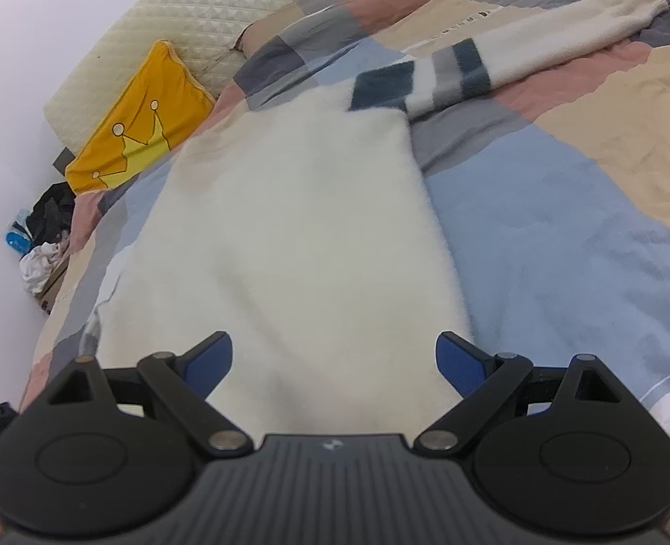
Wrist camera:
camera to the patchwork quilt near [571, 221] distance pls
Answer:
approximately 20.0 cm
What distance separates the patchwork quilt near [571, 221] from the sweater near [290, 221]?
Answer:
approximately 23.6 cm
Say the depth of pixel [589, 166].
Answer:
approximately 21.4 cm
depth of the sweater near [290, 221]
Answer:
approximately 32.8 cm
Say how far pixel [589, 166] is from pixel [78, 163].
Answer:
approximately 141.9 cm
